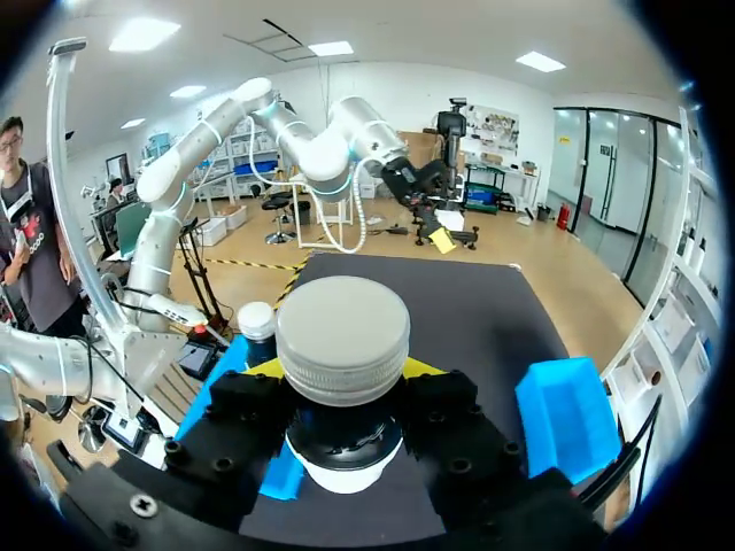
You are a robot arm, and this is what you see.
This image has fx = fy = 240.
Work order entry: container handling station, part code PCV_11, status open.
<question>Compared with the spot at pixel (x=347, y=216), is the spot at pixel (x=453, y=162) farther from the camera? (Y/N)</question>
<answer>N.</answer>
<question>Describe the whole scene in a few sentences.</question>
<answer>A dark gripper holds a container with a whitish lid above a dark tabletop, with a blue bin to the right and another lidded container to the left. A white robot arm reaches across the room behind it, and a person stands at the left edge. The room has white walls, shelves, ceiling lights and glass doors on the right.</answer>
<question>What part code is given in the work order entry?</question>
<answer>The part code is PCV_11.</answer>
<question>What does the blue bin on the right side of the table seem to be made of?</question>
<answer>Plastic</answer>
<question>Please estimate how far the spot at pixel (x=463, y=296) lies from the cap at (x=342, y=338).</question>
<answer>~57.4cm.</answer>
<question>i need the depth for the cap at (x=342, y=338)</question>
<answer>~6.9cm.</answer>
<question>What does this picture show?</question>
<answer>It shows a close view of a gripper holding a lidded container over a dark table in a workshop or lab with a white robot arm.</answer>
